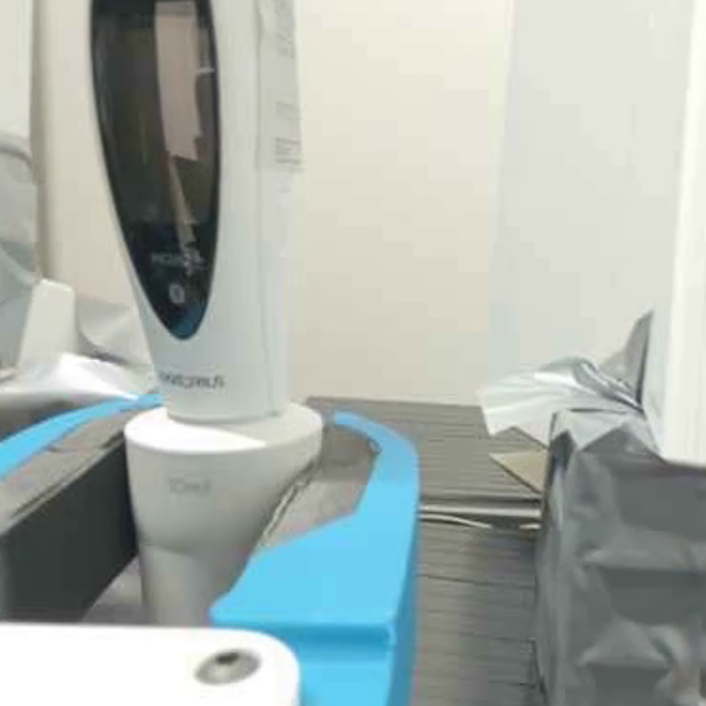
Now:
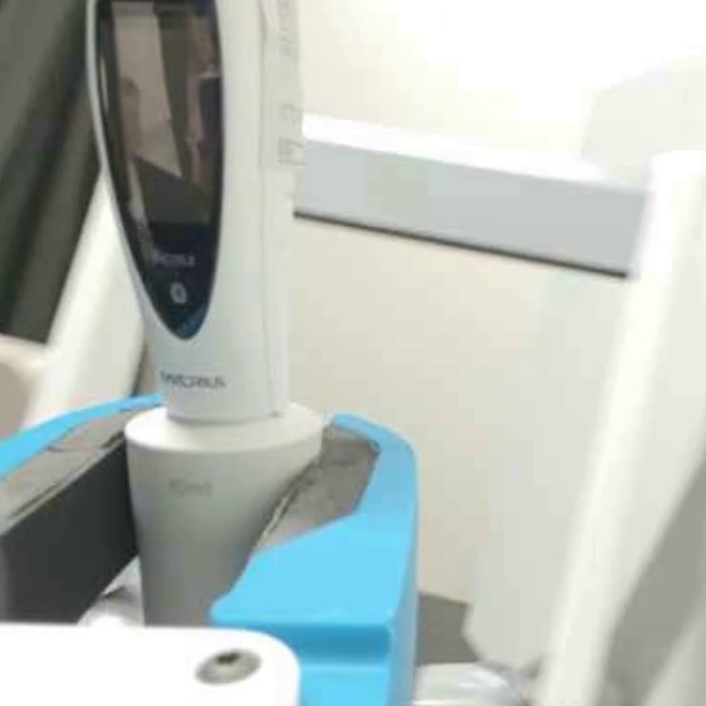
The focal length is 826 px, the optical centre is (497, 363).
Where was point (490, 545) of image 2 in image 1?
[495, 313]
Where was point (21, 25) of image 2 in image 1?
out of view
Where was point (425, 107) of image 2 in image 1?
out of view
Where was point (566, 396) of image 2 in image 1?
[569, 104]
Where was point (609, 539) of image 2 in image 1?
out of view
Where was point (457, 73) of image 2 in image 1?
out of view
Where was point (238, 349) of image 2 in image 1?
moved
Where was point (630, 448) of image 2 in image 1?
out of view
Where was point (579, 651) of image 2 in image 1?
out of view
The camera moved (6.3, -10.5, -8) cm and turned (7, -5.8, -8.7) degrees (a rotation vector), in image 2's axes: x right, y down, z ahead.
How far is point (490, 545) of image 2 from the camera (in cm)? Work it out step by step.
Match in image 1: (495, 313)
Lens distortion: small
Corrected for the turn = (495, 313) rotated by (-7, 5.8, 8.7) degrees = (579, 420)
Parallax in y = 420 − 545 = -125 px
Pixels from centre = 420 − 363 = 57 px
Depth = (focal length × move down − pixels from centre × move ahead) ÷ parallax = (826 × (-10.5) − 57 × (-8)) ÷ (-125) = (-8673 − (-456)) ÷ (-125) = -8217 ÷ (-125) = 65.7 cm
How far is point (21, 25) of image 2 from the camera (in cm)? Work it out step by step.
Match in image 1: out of view, so can't triangulate
Estimated depth ≈ 107.4 cm
